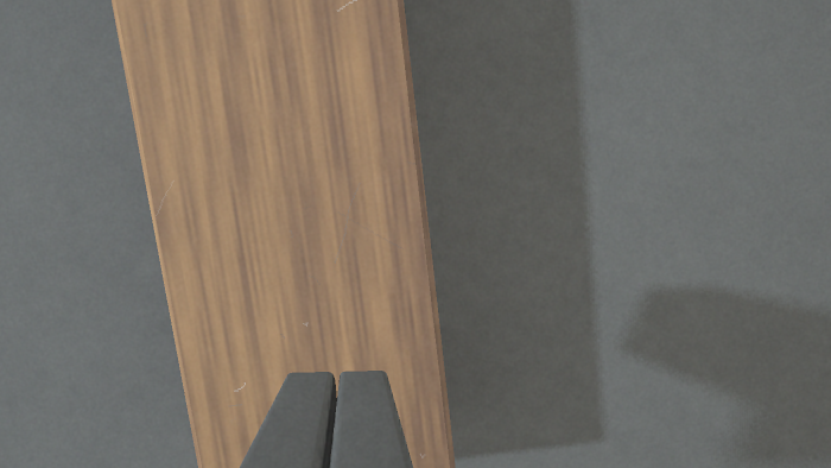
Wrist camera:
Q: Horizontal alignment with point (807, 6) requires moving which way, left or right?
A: right
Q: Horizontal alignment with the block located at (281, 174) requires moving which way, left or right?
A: left
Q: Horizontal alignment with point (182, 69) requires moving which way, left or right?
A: left
